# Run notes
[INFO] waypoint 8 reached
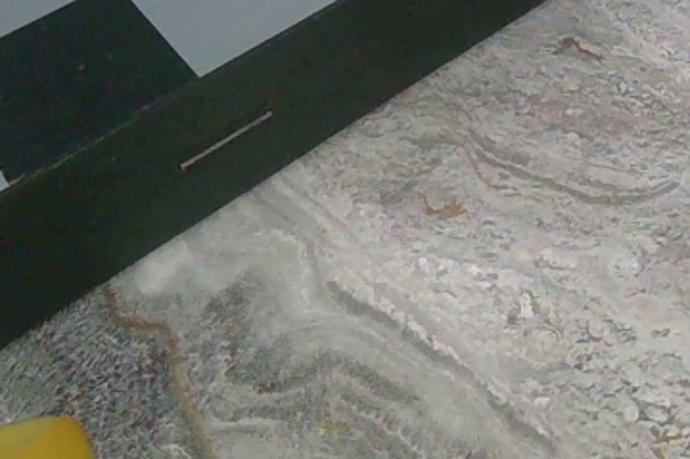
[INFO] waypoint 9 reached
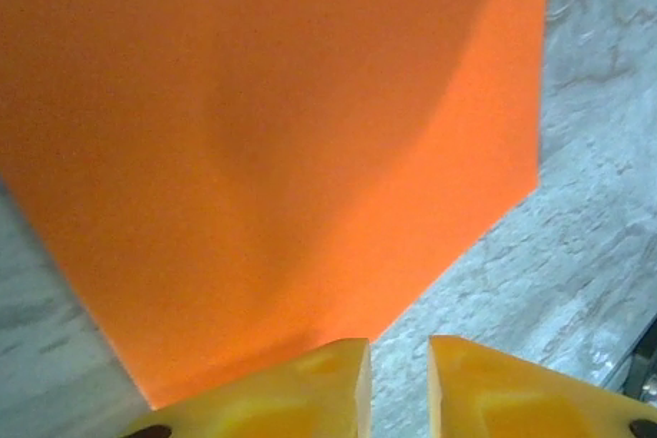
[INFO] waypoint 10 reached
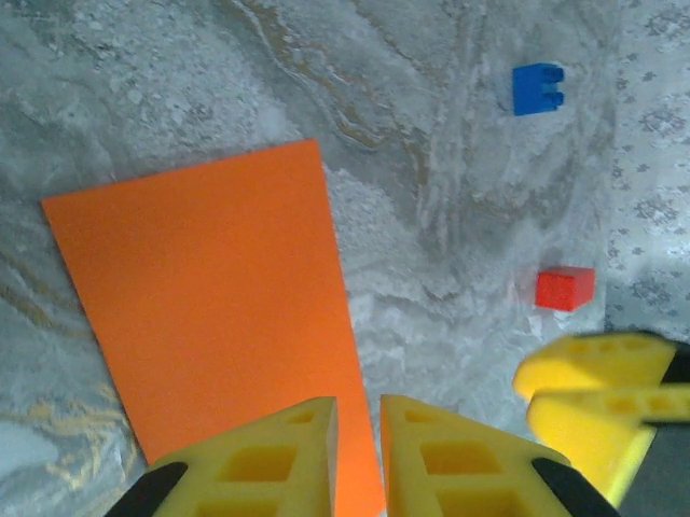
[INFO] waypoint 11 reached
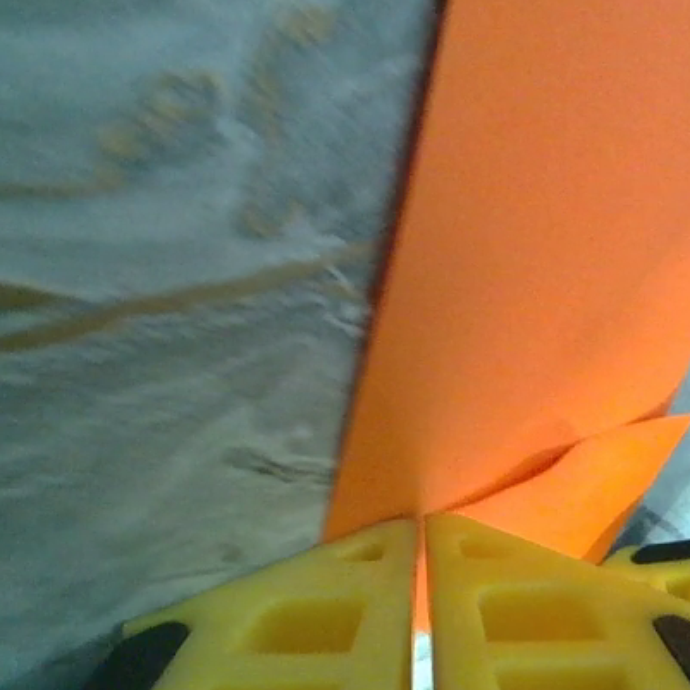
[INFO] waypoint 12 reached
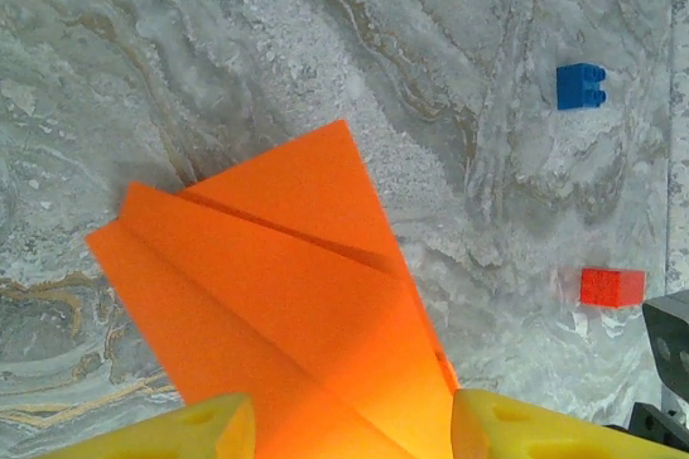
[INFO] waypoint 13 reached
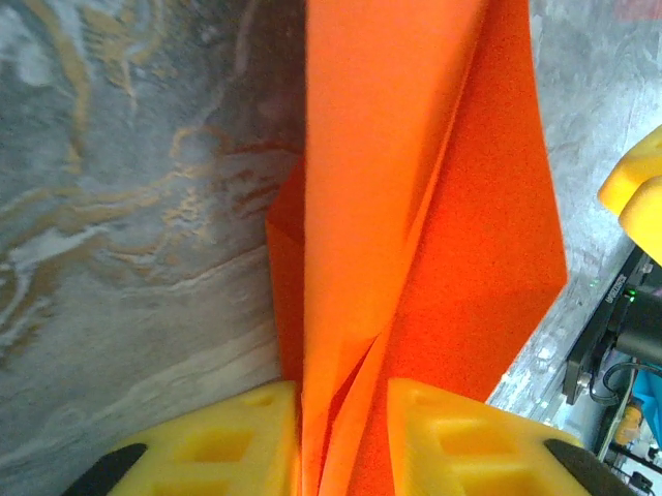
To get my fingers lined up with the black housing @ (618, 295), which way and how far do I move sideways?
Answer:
I need to move sideways to line up with the black housing @ (618, 295), and the move is 26.1 centimeters to the right.
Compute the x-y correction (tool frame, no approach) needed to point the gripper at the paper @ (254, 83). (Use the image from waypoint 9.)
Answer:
The in-plane displacement between the gripper axis and the paper @ (254, 83) amounts to 1.9 centimeters to the left and 4.8 centimeters up.
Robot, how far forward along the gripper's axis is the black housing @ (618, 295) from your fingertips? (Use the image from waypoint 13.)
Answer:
Counting only the direction the gripper points, the black housing @ (618, 295) is ahead of the jaw tips by 25.6 centimeters.
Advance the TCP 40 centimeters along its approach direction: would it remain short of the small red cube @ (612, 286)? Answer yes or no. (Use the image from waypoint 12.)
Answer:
No.
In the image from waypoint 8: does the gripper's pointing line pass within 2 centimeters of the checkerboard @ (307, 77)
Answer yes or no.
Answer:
No.
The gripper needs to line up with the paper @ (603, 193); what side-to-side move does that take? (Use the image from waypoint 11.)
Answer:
I need to move sideways to line up with the paper @ (603, 193), and the move is 2.5 centimeters to the right.
